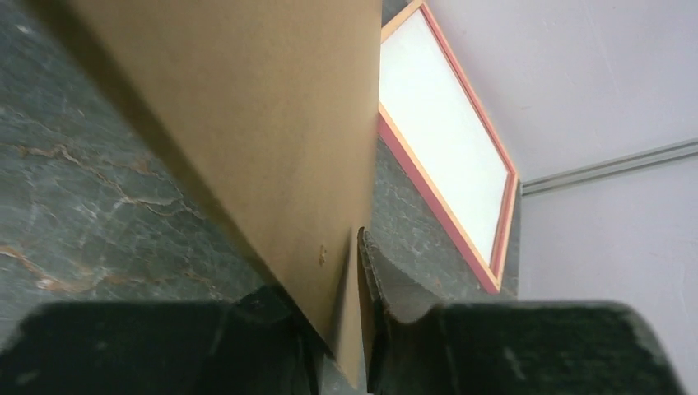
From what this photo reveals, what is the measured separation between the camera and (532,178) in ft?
2.89

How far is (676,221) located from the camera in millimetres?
627

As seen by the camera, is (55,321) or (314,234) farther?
(314,234)

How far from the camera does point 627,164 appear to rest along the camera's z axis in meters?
0.75

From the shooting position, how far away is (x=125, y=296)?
0.752 ft

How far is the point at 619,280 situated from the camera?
0.62 meters

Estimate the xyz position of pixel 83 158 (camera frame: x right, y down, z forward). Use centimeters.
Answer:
(-17.3, -2.6, 23.1)

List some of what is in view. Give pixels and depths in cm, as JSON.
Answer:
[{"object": "board", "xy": [247, 107], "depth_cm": 6.0}]

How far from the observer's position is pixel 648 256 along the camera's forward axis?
0.62m

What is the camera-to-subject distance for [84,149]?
233mm

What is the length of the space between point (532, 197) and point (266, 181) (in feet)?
3.06

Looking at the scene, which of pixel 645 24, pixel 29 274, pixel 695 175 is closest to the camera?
pixel 29 274

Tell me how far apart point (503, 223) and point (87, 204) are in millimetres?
666

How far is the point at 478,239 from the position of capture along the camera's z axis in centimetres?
61.2

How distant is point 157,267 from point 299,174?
0.689 feet

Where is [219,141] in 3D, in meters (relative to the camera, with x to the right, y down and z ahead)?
(-0.019, -0.008, 0.051)

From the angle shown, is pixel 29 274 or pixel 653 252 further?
pixel 653 252

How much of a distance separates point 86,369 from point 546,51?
0.80 meters
